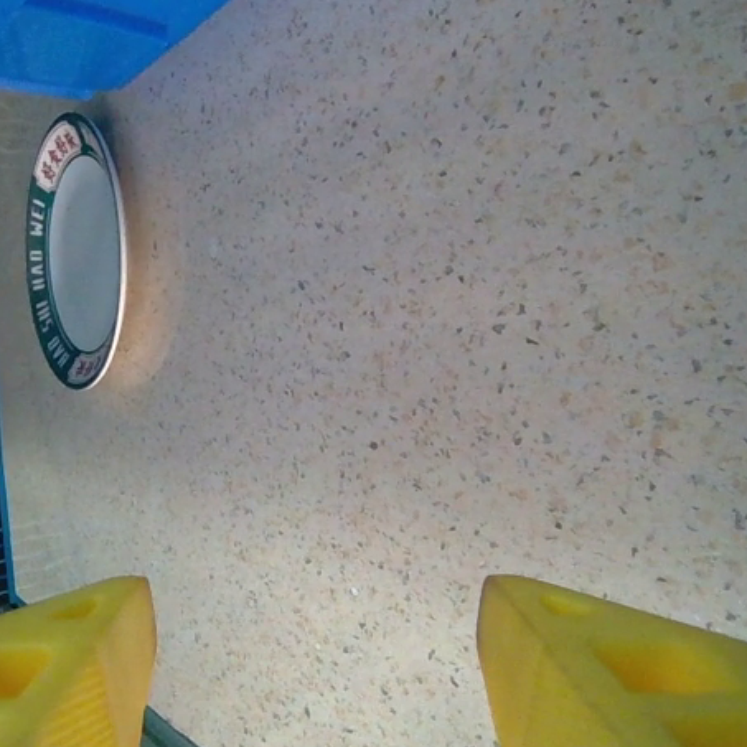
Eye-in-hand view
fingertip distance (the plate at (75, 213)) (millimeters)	417
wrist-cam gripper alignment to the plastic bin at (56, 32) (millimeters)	left: 119, up: 81
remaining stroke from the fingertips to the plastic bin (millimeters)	268
